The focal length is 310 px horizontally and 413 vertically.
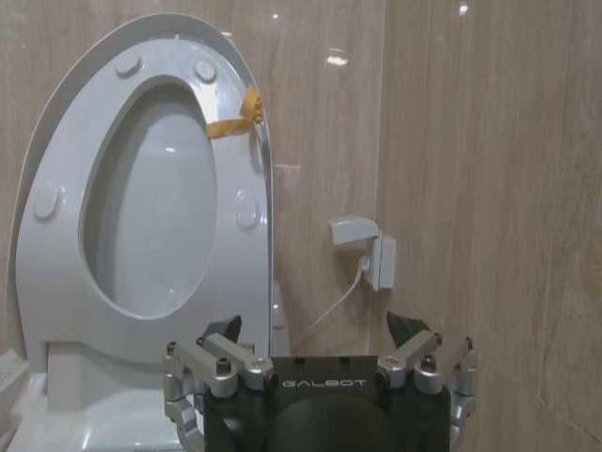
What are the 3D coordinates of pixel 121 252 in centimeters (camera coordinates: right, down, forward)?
(-30.2, 2.7, 49.3)

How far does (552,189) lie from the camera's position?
1.024 ft

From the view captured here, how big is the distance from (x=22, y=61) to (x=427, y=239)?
94.8 centimetres

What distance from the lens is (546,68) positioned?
32.5cm

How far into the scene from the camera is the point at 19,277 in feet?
1.320

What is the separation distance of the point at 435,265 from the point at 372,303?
0.293m

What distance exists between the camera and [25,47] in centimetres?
69.4

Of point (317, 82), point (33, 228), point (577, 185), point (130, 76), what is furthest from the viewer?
point (317, 82)

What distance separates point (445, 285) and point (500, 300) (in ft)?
0.411

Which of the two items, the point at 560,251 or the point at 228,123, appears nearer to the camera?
the point at 560,251

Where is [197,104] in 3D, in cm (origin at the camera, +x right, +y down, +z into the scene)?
(-18.5, -16.2, 51.5)

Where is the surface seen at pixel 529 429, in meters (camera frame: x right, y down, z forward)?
(0.248, 0.165, 0.330)

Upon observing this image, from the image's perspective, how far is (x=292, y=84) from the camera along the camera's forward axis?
0.736m

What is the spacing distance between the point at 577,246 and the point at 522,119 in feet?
0.431

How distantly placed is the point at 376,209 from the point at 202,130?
490 mm

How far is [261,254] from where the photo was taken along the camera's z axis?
0.445 metres

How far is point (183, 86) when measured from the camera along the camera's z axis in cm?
50.4

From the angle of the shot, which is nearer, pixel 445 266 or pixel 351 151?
pixel 445 266

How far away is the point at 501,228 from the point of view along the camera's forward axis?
15.05 inches

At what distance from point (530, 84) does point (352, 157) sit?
18.34 inches

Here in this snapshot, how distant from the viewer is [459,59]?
484 mm

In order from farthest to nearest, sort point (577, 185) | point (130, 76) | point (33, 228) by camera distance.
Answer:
point (130, 76), point (33, 228), point (577, 185)

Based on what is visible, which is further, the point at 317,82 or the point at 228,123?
the point at 317,82
